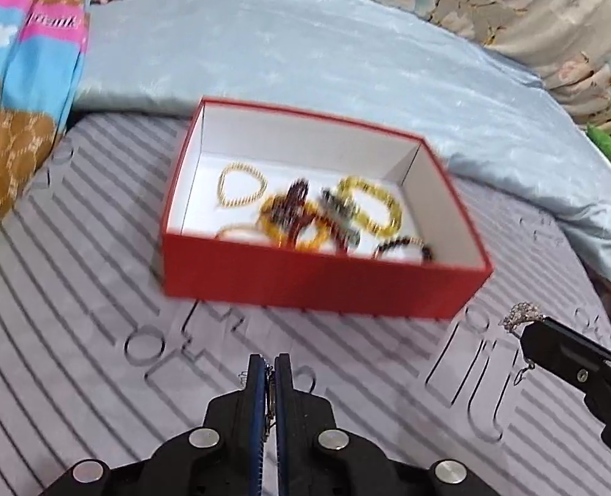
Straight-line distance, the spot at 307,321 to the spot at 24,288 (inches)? It comes to 8.2 in.
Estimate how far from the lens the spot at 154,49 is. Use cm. Roughly 45.1 cm.
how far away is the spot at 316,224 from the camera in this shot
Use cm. The spot at 316,224 sits about 32.8 cm away.
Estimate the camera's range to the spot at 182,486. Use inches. About 2.3 in from the camera.
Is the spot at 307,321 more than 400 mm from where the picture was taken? no
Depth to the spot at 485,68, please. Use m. It's roughly 0.934 m from the lens.
